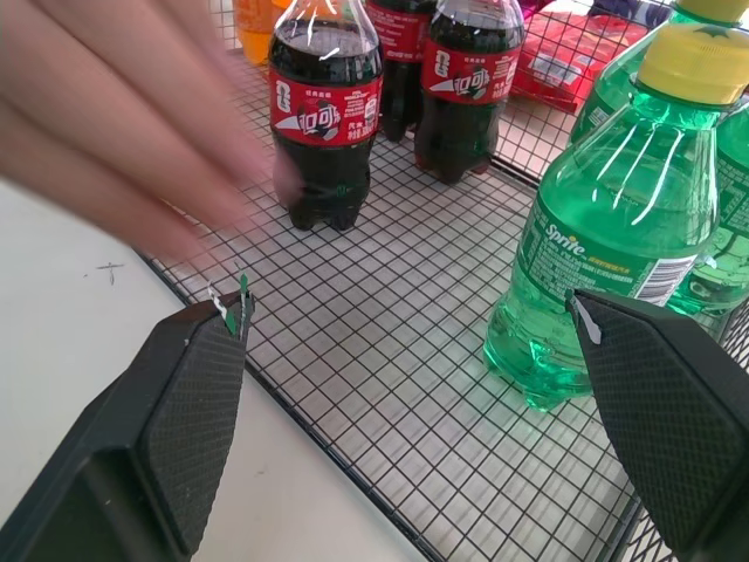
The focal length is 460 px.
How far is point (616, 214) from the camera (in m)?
0.152
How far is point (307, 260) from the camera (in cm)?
28.4
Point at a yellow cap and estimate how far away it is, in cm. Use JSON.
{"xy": [699, 61], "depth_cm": 12.8}
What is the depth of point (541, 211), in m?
0.173
